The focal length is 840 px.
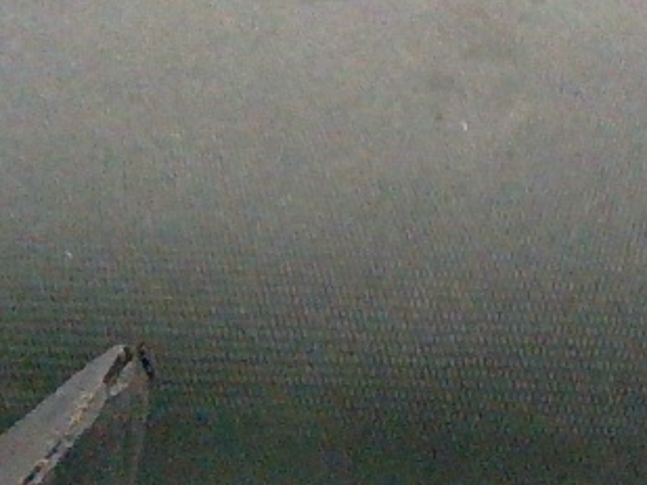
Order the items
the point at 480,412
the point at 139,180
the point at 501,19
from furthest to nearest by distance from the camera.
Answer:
the point at 501,19
the point at 139,180
the point at 480,412

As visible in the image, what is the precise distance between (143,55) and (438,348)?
147 mm

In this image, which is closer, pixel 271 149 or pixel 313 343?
pixel 313 343

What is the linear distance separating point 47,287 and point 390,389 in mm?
81

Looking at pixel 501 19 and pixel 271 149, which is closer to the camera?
pixel 271 149

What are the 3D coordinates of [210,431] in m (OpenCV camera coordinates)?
(-0.025, 0.043, 0.197)

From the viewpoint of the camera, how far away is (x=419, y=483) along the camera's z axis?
195mm

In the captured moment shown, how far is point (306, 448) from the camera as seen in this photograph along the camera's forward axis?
0.641ft

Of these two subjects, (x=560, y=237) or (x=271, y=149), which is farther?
(x=271, y=149)

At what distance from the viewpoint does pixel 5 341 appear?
0.197m

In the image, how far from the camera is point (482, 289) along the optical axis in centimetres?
18.8

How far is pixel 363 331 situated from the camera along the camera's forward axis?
187 millimetres

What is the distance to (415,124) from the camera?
228 millimetres

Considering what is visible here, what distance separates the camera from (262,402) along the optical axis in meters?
0.192

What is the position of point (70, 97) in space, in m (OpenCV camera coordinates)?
(-0.073, -0.043, 0.251)

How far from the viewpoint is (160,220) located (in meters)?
0.204

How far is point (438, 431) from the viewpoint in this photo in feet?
0.620

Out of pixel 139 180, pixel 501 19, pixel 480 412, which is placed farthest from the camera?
pixel 501 19

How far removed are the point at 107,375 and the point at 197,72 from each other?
17.9 cm

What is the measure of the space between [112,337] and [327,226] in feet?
0.176

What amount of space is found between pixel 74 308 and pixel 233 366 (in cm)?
3.8

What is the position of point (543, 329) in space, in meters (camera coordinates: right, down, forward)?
(0.049, 0.019, 0.184)

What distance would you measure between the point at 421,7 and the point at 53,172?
5.87 inches
